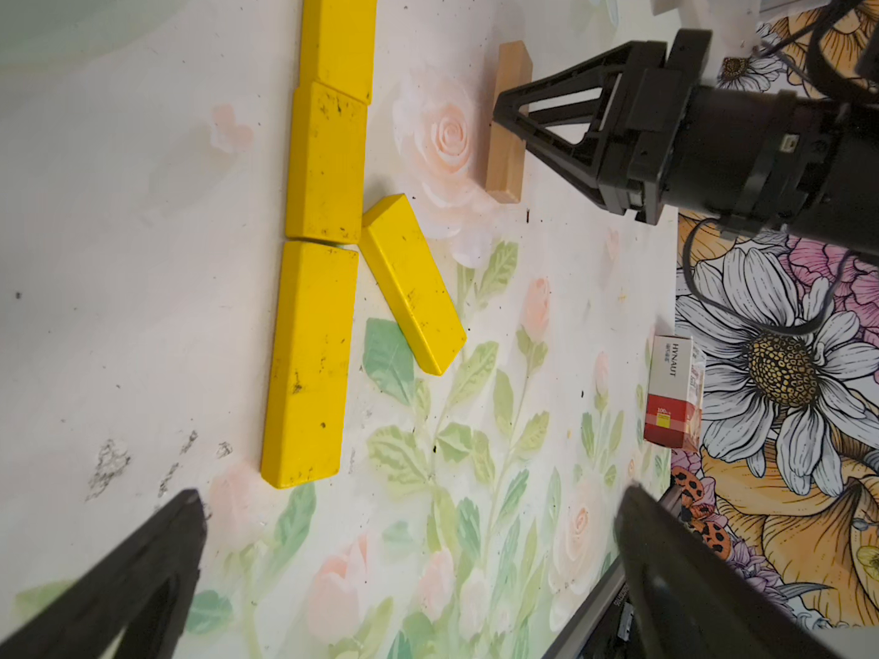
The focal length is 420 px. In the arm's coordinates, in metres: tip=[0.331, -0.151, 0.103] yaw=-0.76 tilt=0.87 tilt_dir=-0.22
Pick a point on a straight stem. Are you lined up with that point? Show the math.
Straight stem: at (324, 163)
Where the gripper would land, going straight down: (243, 408)
Offset right in the picture ~ 0.032 m
Offset up in the picture ~ 0.088 m
Picture right, in the arm's axes = (cos(yaw), sin(yaw)) = (cos(-0.76), sin(-0.76)) = (0.725, -0.689)
Picture up, in the arm's axes = (-sin(yaw), cos(yaw)) = (0.689, 0.725)
Move = offset right * picture right + offset up * picture up = 0.032 * (0.725, -0.689) + 0.088 * (0.689, 0.725) = (0.084, 0.042) m
New position = tip + move = (0.331, -0.151) + (0.084, 0.042) = (0.415, -0.109) m
Distance to move = sqrt(0.084**2 + 0.042**2) = 0.094 m
Lined up (within 0.02 m)? 0.094 >= 0.02, so no
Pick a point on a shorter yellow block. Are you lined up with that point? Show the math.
Shorter yellow block: at (411, 284)
Where the gripper would land, going straight down: (243, 408)
Offset right in the picture ~ 0.080 m
Offset up in the picture ~ 0.040 m
Picture right, in the arm's axes = (cos(yaw), sin(yaw)) = (cos(-0.76), sin(-0.76)) = (0.725, -0.689)
Picture up, in the arm's axes = (-sin(yaw), cos(yaw)) = (0.689, 0.725)
Move = offset right * picture right + offset up * picture up = 0.080 * (0.725, -0.689) + 0.040 * (0.689, 0.725) = (0.086, -0.026) m
New position = tip + move = (0.331, -0.151) + (0.086, -0.026) = (0.417, -0.177) m
Distance to move = sqrt(0.086**2 + (-0.026)**2) = 0.090 m
Lined up (within 0.02 m)? 0.090 >= 0.02, so no
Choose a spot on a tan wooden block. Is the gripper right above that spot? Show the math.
Tan wooden block: at (506, 167)
Where the gripper would land, going straight down: (243, 408)
Offset right in the picture ~ 0.165 m
Offset up in the picture ~ 0.103 m
Picture right, in the arm's axes = (cos(yaw), sin(yaw)) = (cos(-0.76), sin(-0.76)) = (0.725, -0.689)
Picture up, in the arm's axes = (-sin(yaw), cos(yaw)) = (0.689, 0.725)
Move = offset right * picture right + offset up * picture up = 0.165 * (0.725, -0.689) + 0.103 * (0.689, 0.725) = (0.191, -0.039) m
New position = tip + move = (0.331, -0.151) + (0.191, -0.039) = (0.522, -0.190) m
Distance to move = sqrt(0.191**2 + (-0.039)**2) = 0.195 m
Lined up (within 0.02 m)? 0.195 >= 0.02, so no
